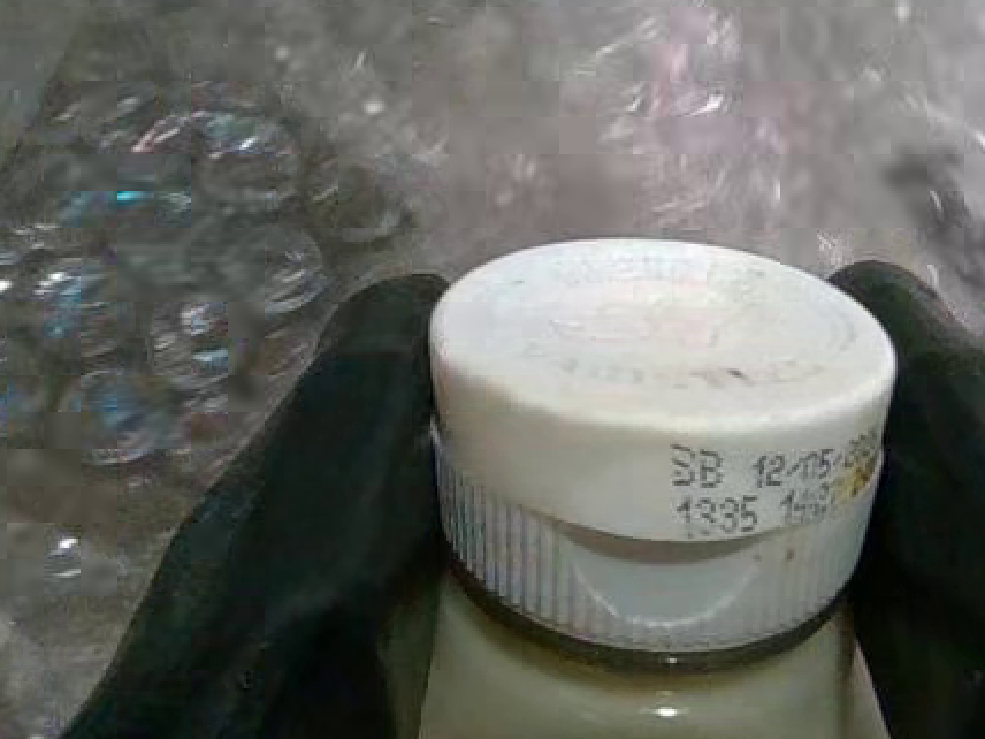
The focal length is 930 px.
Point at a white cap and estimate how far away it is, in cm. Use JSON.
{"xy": [663, 408], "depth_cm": 6.0}
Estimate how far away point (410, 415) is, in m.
0.067
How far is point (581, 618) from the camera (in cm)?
6.4
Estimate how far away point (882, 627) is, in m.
0.069
